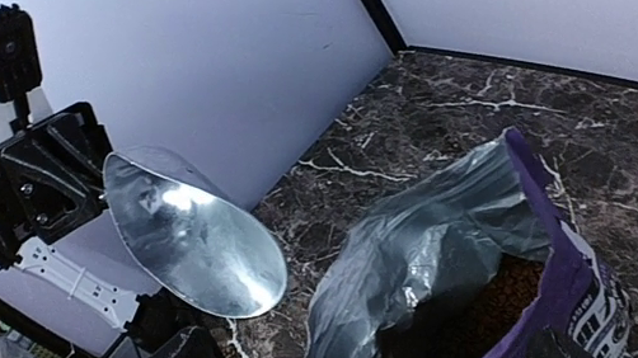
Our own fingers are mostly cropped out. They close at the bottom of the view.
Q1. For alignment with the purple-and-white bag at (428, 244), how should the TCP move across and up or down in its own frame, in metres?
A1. right: 0.038 metres, down: 0.094 metres

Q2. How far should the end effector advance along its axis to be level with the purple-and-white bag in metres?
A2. 0.154 metres

